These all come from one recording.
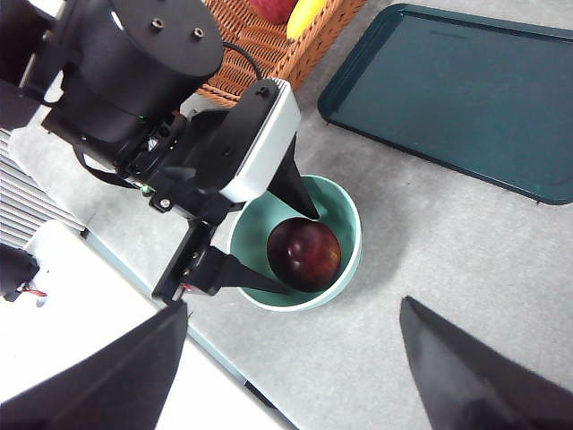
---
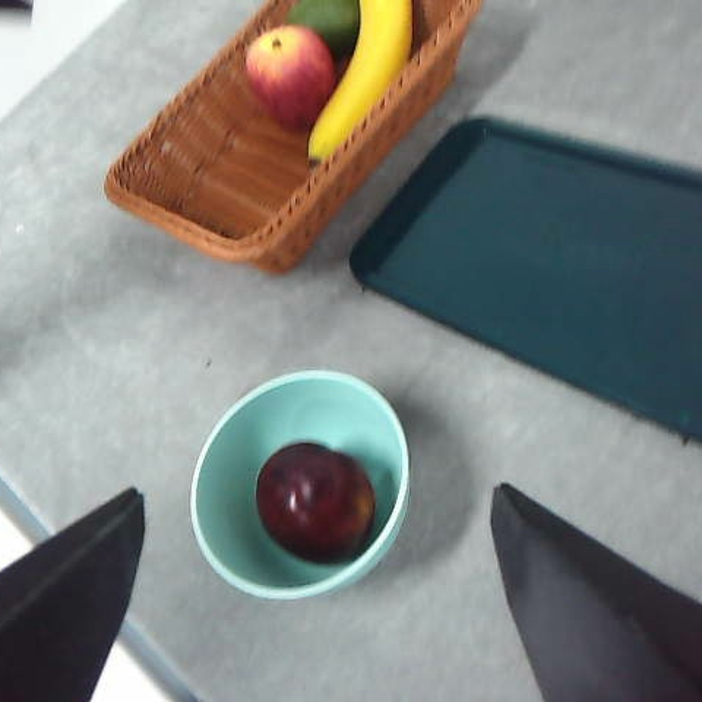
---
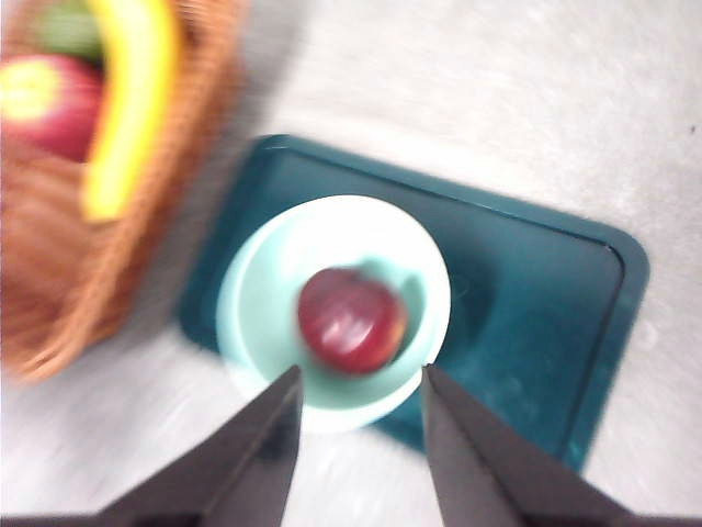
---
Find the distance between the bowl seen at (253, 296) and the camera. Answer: about 0.283 meters
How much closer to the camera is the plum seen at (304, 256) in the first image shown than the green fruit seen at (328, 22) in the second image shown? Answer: 0.217 meters
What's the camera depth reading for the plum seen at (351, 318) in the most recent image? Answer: about 0.251 meters
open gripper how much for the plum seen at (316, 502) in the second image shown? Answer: about 0.061 meters
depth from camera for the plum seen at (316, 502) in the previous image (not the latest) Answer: about 0.319 meters
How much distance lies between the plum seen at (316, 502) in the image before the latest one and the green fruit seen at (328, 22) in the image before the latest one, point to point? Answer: about 0.394 meters
